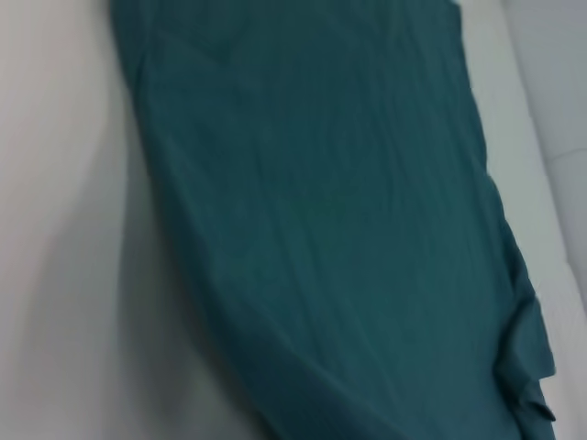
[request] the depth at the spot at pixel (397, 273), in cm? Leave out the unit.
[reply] 38.3
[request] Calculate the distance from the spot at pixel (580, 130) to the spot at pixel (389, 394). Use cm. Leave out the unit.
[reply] 83.4
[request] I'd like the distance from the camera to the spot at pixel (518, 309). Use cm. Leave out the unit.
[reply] 55.4
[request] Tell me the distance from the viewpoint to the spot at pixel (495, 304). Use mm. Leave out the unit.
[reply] 527
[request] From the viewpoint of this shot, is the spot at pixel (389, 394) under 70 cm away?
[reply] Yep
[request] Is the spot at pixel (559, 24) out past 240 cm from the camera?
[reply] Nope
